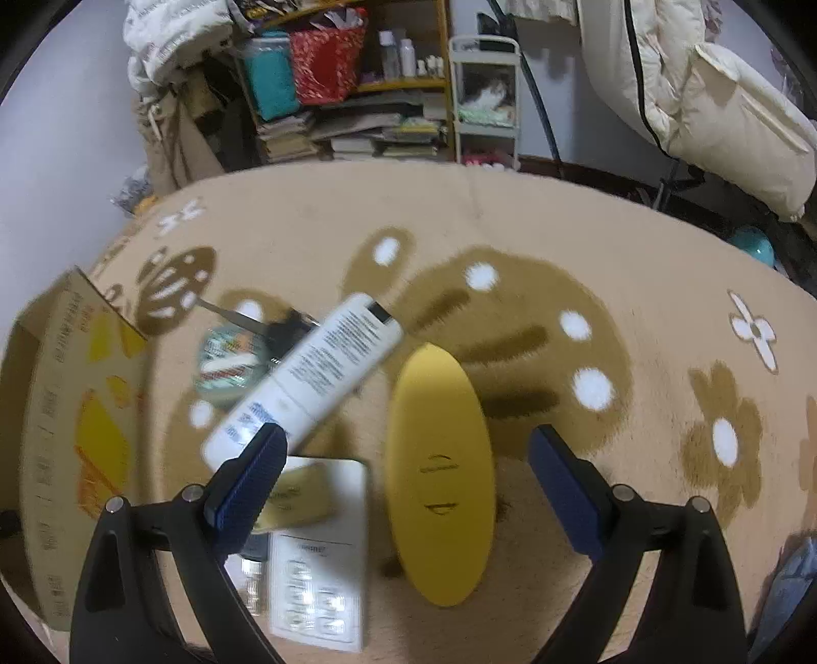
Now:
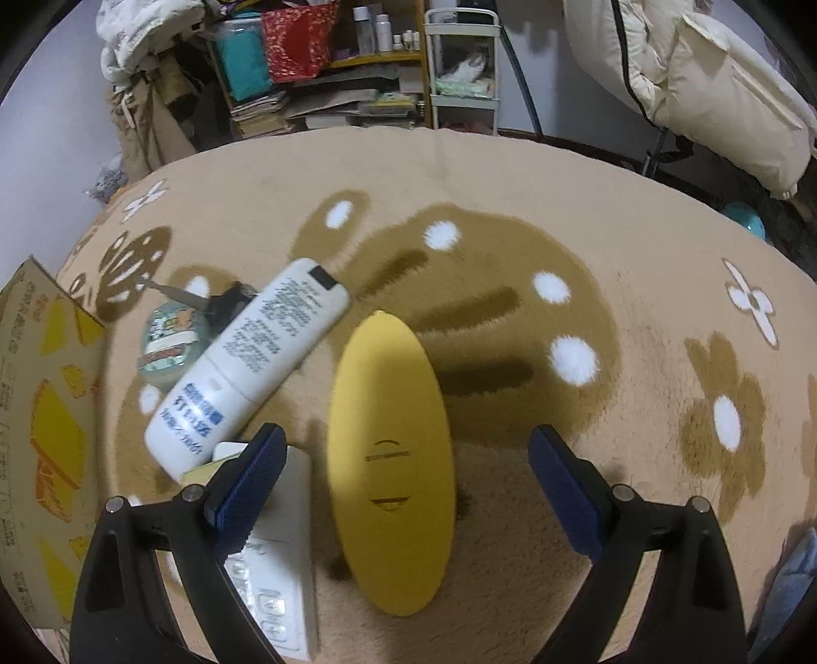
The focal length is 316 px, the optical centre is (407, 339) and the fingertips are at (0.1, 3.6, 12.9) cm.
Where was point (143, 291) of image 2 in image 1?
[191, 310]
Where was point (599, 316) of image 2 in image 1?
[615, 350]
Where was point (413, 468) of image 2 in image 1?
[460, 478]
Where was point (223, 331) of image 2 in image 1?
[286, 356]
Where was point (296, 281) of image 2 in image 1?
[357, 315]
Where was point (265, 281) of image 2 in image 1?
[323, 311]
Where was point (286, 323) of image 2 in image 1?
[349, 352]
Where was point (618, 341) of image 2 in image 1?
[631, 372]
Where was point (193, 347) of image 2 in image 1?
[255, 369]
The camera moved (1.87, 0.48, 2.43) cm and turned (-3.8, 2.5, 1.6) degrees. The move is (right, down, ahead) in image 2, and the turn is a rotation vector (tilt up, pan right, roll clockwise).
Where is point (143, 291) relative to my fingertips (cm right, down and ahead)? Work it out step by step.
In image 1: (191, 310)
Lens distortion: too large to triangulate
Depth by eye ≈ 18.6 cm
Right of the camera ≈ -21.3 cm
Down from the camera ≈ -3.9 cm
Offset = (right, down, depth) - fingertips = (-21.3, -3.9, 18.6) - (0.1, 3.6, 12.9) = (-21.4, -7.5, 5.7) cm
Between the fingers? no
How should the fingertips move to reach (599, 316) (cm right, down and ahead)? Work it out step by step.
In image 1: (615, 350)
Lens distortion: too large to triangulate
Depth by eye ≈ 14.6 cm
Right of the camera ≈ 10.3 cm
Down from the camera ≈ -1.2 cm
Offset = (right, down, depth) - fingertips = (10.3, -1.2, 14.6) - (0.1, 3.6, 12.9) = (10.2, -4.8, 1.7) cm
Between the fingers? no
